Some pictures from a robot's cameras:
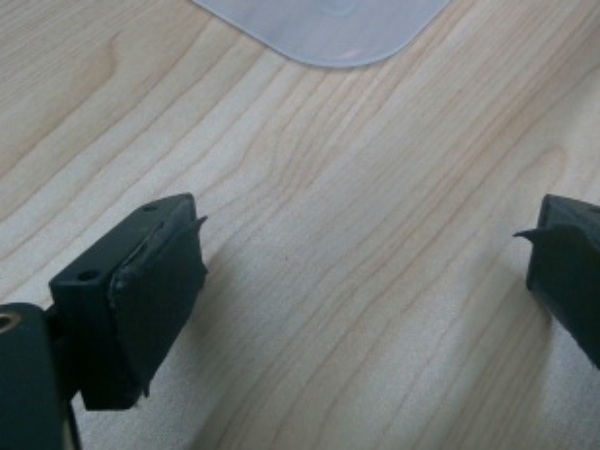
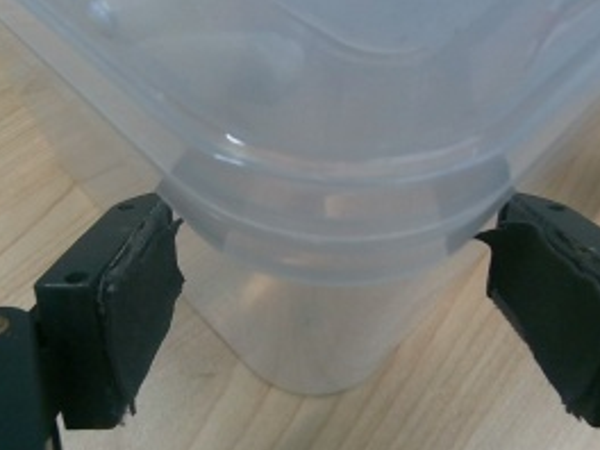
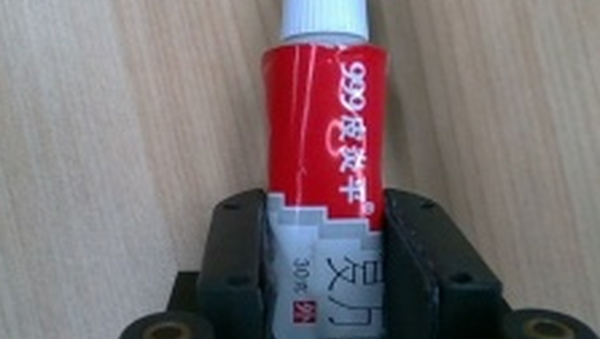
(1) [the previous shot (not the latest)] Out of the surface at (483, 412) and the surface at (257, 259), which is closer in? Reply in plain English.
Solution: The surface at (257, 259) is nearer.
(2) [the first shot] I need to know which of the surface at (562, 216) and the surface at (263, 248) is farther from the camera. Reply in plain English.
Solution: The surface at (263, 248), I'd say.
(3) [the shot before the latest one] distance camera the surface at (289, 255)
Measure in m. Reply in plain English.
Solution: About 0.087 metres.
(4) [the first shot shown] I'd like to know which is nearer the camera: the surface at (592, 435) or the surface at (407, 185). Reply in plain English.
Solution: The surface at (592, 435) is nearer the lens.
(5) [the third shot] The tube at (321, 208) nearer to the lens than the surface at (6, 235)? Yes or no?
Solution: Yes
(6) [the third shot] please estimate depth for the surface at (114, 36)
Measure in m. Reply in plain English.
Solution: 0.113 metres from the camera.
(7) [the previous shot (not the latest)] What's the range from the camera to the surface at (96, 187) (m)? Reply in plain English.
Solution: The depth is 0.190 metres.
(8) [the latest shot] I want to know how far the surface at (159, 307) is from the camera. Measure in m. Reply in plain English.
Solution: 0.110 metres from the camera.
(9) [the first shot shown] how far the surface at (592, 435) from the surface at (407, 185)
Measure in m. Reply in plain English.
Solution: About 0.070 metres, straight-line.
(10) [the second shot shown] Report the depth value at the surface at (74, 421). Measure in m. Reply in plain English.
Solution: Its depth is about 0.075 metres.
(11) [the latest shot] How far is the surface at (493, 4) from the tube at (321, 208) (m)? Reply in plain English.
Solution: approx 0.061 metres
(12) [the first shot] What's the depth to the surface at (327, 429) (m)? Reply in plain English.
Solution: Looks like 0.088 metres.
